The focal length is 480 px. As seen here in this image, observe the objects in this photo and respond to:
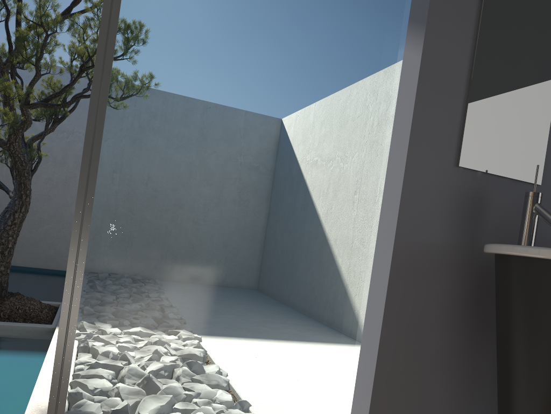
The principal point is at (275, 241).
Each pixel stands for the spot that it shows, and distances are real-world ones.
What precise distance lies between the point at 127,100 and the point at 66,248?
5.95 meters

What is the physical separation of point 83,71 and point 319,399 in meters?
2.77

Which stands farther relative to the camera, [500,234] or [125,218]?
[500,234]

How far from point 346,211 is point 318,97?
1.18 feet

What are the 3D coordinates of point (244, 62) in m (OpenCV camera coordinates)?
(-0.09, -0.51, 1.37)

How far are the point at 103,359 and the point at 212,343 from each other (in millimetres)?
302

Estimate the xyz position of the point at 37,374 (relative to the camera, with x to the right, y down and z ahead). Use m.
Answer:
(-1.34, 0.75, 2.68)

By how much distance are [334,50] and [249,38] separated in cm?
27

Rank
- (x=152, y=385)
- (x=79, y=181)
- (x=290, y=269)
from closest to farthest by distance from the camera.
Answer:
(x=79, y=181) → (x=152, y=385) → (x=290, y=269)

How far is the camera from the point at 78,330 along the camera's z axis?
1.26 metres

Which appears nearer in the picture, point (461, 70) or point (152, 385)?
point (152, 385)

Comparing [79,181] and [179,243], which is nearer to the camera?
[79,181]

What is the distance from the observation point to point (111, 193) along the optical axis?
126 centimetres

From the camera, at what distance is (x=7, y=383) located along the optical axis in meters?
2.50

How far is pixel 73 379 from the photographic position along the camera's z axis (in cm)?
126

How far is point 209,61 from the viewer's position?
4.37 ft

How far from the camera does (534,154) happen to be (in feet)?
5.25

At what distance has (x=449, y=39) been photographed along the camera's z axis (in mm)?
1465

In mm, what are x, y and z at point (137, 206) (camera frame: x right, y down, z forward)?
(-374, -94, 1290)

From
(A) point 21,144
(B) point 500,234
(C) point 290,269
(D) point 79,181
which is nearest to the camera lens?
(D) point 79,181

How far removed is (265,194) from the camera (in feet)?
4.63

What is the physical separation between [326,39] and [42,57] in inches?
89.0

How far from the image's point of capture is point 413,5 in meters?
1.51
